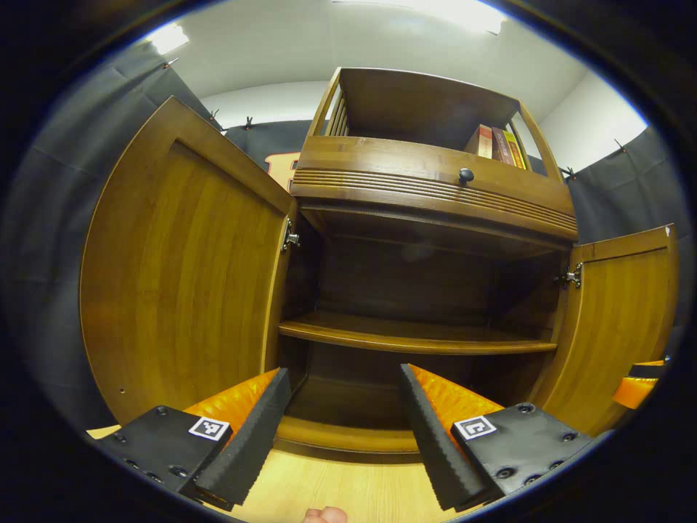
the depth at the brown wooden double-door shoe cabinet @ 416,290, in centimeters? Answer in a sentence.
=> The brown wooden double-door shoe cabinet @ 416,290 sits about 66.0 cm away.
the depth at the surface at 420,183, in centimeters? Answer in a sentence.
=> The surface at 420,183 sits about 34.1 cm away.
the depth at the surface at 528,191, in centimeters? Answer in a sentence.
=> The surface at 528,191 sits about 32.6 cm away.
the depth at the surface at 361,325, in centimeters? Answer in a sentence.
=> The surface at 361,325 sits about 46.2 cm away.
